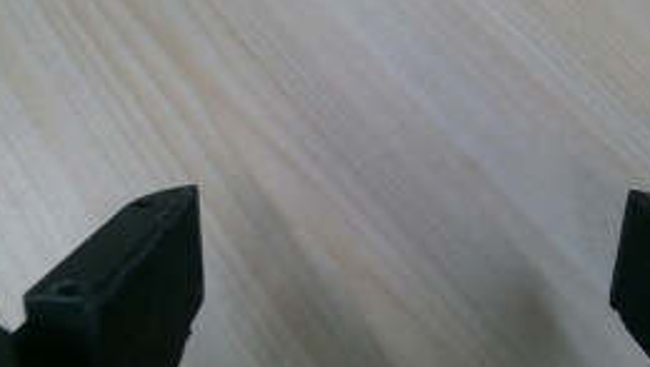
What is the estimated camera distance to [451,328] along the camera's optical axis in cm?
11.7

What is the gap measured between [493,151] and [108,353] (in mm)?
95

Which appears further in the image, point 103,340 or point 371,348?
point 371,348

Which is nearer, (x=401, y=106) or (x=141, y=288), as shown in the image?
(x=141, y=288)

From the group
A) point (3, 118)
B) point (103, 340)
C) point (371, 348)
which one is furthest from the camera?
point (3, 118)

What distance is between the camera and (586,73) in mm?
132

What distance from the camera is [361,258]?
4.82 inches

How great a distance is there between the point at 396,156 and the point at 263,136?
3.2cm

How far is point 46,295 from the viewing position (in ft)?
0.21

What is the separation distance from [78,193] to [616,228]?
0.12 m

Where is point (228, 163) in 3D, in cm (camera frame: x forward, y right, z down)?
(13.1, -2.3, -0.5)

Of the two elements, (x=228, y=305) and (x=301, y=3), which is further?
(x=301, y=3)

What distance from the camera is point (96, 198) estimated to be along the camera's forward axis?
13.1 cm

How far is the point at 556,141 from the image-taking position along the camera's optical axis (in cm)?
12.7

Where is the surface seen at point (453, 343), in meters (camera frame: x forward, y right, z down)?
(0.116, 0.028, 0.034)

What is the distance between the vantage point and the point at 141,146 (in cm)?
13.4

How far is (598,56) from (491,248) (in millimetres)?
58

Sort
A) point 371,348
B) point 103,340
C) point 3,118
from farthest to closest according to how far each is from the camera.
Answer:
point 3,118 → point 371,348 → point 103,340

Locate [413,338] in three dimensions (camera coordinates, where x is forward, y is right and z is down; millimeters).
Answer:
(116, 19, 33)

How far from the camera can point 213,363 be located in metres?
0.12

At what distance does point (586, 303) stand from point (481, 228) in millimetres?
28

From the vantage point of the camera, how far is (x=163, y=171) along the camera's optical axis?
13.1 centimetres

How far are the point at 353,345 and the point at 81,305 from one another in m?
0.07
